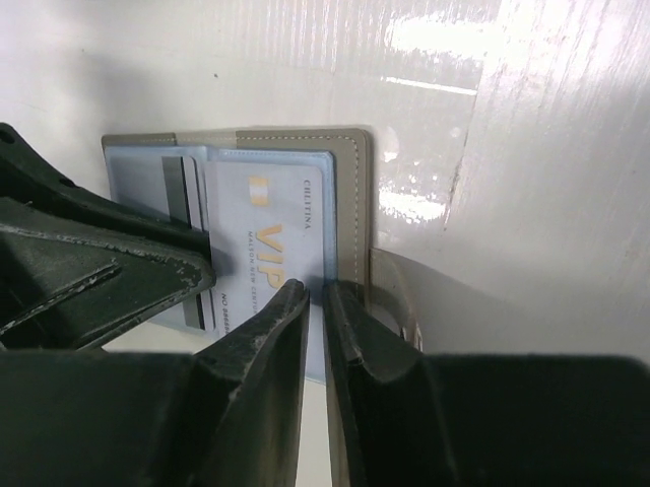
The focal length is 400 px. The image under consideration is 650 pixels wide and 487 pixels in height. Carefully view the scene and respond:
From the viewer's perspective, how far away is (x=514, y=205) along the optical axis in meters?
0.113

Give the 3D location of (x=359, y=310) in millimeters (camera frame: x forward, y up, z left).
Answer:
(107, -19, -10)

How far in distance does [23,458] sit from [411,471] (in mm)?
30

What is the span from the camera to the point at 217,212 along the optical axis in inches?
6.74

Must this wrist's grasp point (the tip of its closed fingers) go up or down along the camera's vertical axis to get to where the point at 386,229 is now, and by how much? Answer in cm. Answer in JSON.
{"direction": "up", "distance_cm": 2.2}

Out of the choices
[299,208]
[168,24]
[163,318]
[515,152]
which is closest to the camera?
[515,152]

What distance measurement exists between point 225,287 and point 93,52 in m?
0.151

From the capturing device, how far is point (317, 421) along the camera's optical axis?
0.598 feet

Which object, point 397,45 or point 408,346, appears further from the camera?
point 397,45

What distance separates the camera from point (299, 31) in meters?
0.139

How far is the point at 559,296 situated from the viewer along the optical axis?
0.111 m

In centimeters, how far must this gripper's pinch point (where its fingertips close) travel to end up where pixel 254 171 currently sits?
5.3

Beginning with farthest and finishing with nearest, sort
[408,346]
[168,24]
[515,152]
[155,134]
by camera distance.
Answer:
[155,134]
[168,24]
[515,152]
[408,346]

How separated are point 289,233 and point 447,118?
2.75 inches

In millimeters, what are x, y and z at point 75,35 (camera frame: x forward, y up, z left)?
(220, 115, 138)

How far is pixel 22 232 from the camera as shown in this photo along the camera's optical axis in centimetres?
14.7

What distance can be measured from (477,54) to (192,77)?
0.122 meters

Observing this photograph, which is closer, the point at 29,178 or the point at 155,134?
the point at 29,178

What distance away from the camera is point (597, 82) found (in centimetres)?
9.6

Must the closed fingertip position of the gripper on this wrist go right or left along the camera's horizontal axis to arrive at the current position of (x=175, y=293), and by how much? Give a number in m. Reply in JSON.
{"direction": "left", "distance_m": 0.058}

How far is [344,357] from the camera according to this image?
0.077 m

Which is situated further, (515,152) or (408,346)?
(515,152)

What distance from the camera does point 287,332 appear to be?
0.094m

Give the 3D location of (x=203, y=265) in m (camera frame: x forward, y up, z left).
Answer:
(0.164, -0.010, 0.049)

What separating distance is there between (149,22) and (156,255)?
11.0cm

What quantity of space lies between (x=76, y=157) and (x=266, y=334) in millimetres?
230

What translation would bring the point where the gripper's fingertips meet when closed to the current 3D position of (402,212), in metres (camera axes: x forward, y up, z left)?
(-0.017, 0.028, -0.029)
